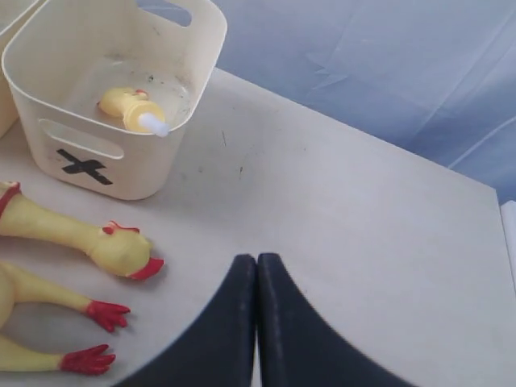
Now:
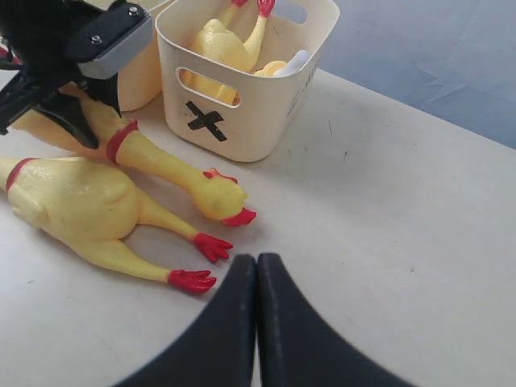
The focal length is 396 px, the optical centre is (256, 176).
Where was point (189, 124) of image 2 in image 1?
[64, 168]
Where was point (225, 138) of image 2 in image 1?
[110, 182]
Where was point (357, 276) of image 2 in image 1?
hidden
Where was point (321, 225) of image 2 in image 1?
[221, 260]
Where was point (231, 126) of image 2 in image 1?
[116, 173]
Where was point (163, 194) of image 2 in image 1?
[42, 256]
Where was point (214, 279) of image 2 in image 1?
[113, 356]
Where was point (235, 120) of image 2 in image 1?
[121, 169]
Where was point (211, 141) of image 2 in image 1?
[93, 184]
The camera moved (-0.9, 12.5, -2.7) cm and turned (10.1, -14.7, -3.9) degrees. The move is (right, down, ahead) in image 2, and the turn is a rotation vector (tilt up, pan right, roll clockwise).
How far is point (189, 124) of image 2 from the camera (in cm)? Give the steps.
Match in image 1: (64, 168)
Lens distortion: small
Corrected for the turn = (64, 168) rotated by (-10.1, 14.7, 3.9) degrees = (175, 228)
Shift in y = 228 − 124 = 104 px
Pixels from centre = 228 − 176 = 52 px
Depth = (focal length × move down − pixels from centre × move ahead) / shift = (396 × 12.5 − 52 × (-2.7)) / 104 = (4950 − (-140.4)) / 104 = 5090.4 / 104 = 48.9 cm
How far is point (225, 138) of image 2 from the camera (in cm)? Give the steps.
Match in image 1: (110, 182)
Lens distortion: small
Corrected for the turn = (110, 182) rotated by (-10.1, 14.7, 3.9) degrees = (214, 244)
Shift in y = 244 − 138 = 106 px
Pixels from centre = 244 − 176 = 68 px
Depth = (focal length × move down − pixels from centre × move ahead) / shift = (396 × 12.5 − 68 × (-2.7)) / 106 = (4950 − (-183.6)) / 106 = 5133.6 / 106 = 48.4 cm
